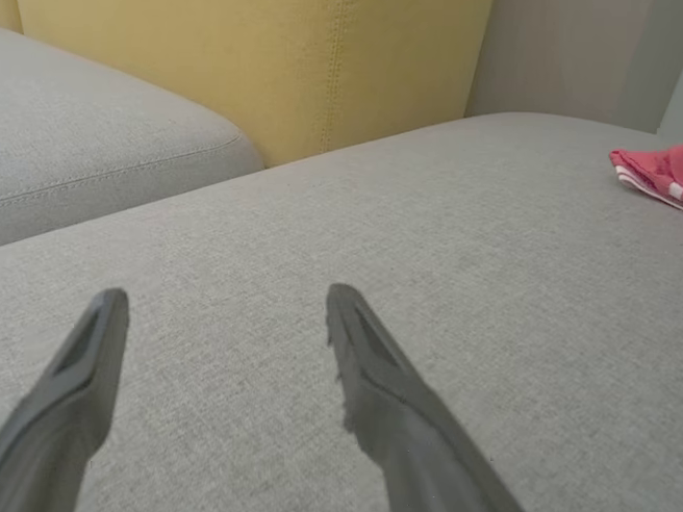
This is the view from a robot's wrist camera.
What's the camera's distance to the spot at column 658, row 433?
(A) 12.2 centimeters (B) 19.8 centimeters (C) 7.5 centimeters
B
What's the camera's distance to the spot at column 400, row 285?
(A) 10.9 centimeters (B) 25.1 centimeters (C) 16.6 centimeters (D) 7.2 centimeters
B
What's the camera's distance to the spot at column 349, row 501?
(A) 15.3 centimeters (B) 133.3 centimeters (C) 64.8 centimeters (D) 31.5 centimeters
A
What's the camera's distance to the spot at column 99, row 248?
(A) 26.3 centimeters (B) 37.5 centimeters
A
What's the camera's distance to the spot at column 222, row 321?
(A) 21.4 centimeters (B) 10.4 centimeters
A
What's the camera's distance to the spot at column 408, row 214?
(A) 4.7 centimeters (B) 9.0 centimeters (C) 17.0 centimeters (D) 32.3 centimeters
D
